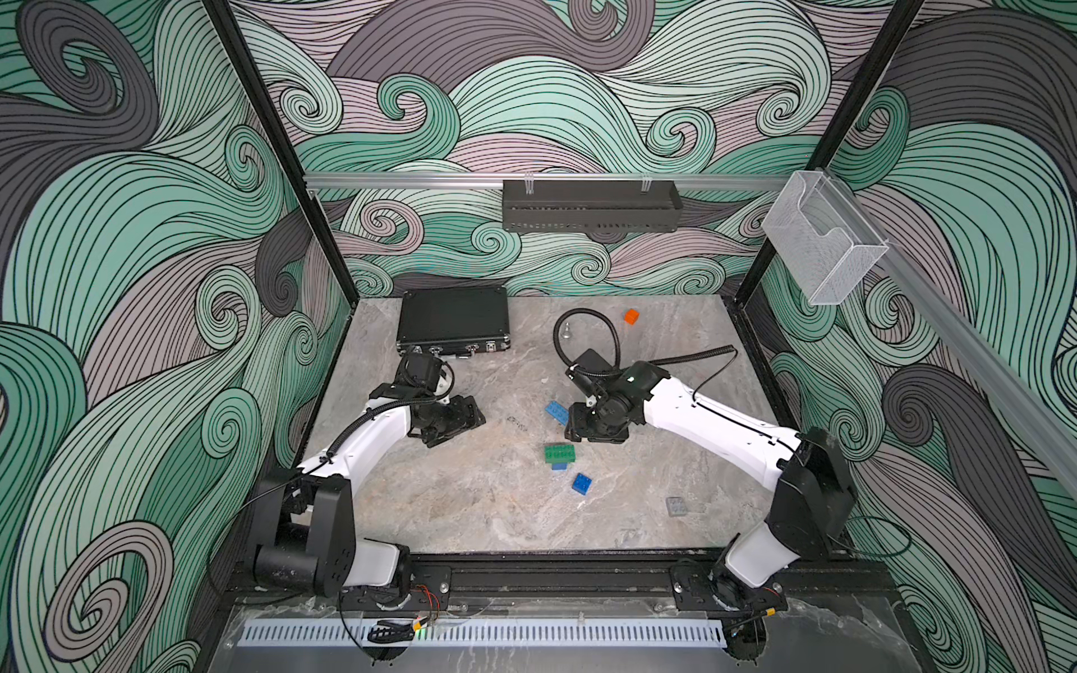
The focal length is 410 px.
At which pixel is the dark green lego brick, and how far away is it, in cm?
(553, 454), 86.6 cm
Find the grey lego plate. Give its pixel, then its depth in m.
(676, 506), 0.831 m
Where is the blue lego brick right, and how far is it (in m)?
(581, 483), 0.861 m
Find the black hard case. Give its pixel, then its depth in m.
(476, 314), 1.091 m
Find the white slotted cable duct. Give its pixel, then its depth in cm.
(257, 632), 70.9 cm
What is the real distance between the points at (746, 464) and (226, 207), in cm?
95.1
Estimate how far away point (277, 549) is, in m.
0.430
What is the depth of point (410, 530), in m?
0.818
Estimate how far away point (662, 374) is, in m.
0.586
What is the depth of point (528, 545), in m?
0.803
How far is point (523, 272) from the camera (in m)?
1.202
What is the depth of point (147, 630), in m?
0.602
